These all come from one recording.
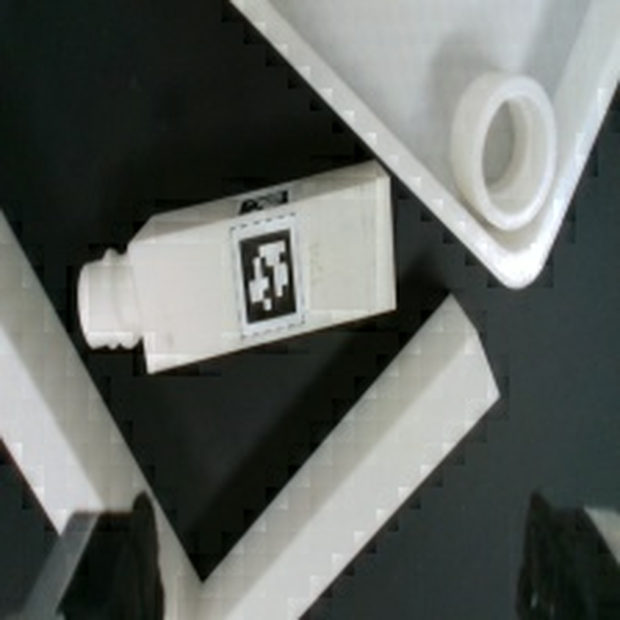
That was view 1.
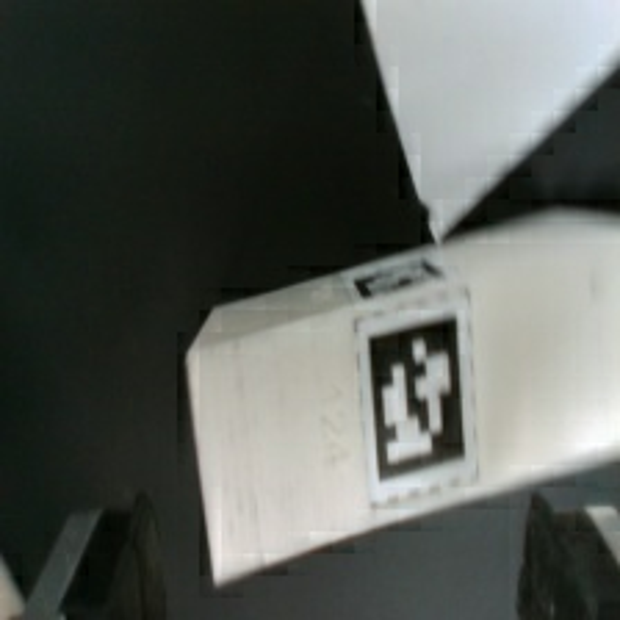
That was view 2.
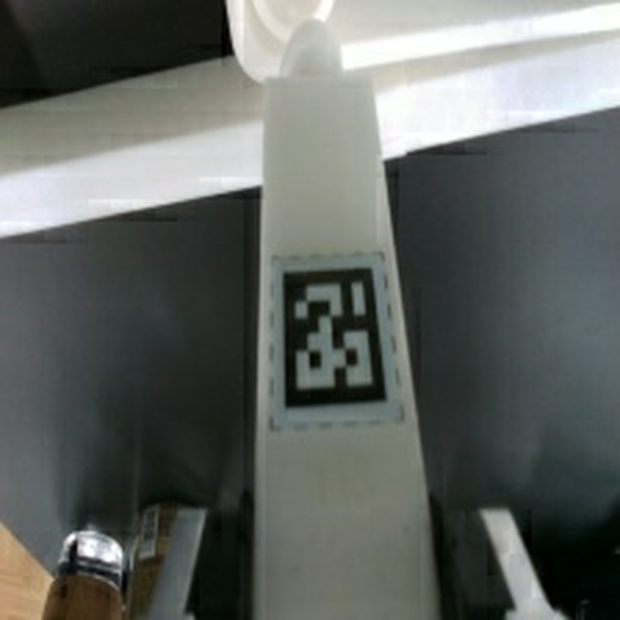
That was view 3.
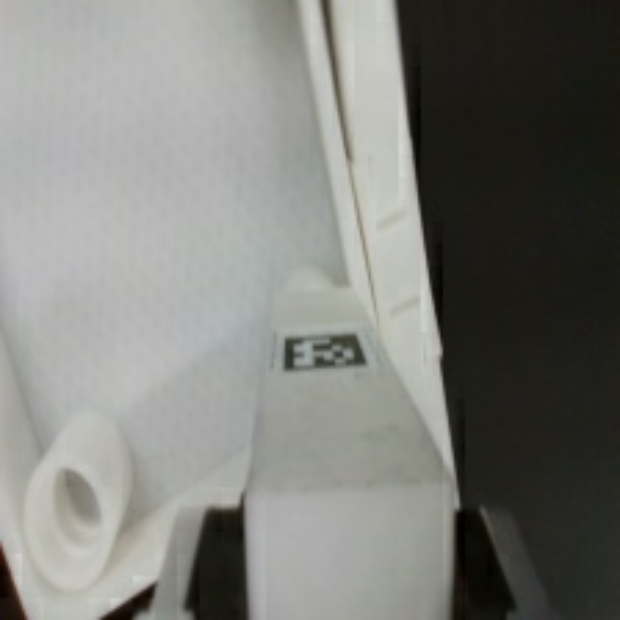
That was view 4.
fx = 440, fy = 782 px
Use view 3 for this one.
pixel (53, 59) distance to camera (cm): 20.4
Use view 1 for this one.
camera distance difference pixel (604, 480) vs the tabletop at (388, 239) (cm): 6.4
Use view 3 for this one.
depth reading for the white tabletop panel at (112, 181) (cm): 19.6
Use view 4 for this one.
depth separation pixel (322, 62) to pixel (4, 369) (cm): 3.0
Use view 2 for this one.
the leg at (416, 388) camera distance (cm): 9.9
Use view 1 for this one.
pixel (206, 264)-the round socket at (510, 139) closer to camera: pixel (206, 264)
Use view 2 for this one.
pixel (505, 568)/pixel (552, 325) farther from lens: pixel (505, 568)
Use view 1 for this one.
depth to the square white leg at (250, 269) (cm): 16.9
